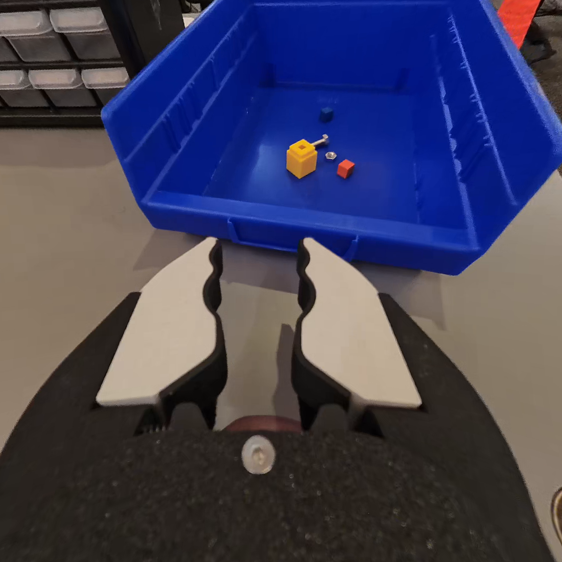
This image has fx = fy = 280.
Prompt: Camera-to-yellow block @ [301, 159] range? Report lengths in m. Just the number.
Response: 0.235

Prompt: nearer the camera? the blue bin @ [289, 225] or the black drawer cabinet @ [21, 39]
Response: blue bin

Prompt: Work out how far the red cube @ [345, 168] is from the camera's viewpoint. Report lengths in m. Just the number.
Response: 0.241

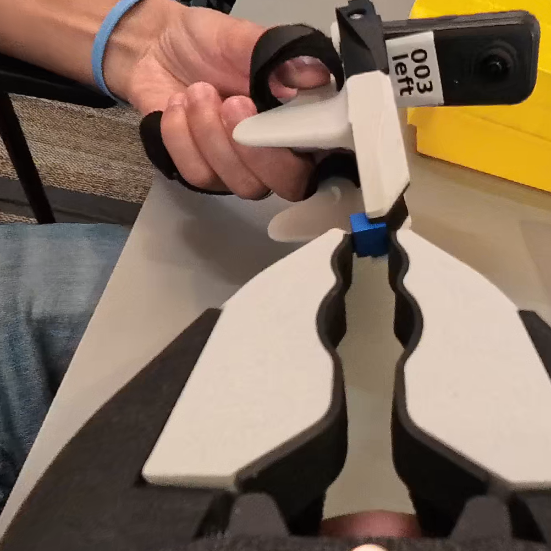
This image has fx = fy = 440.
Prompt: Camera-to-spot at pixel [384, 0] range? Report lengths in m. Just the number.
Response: 0.591

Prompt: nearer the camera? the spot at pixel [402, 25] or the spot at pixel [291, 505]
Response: spot at pixel [291, 505]

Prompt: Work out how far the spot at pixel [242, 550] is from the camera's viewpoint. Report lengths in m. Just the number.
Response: 0.054

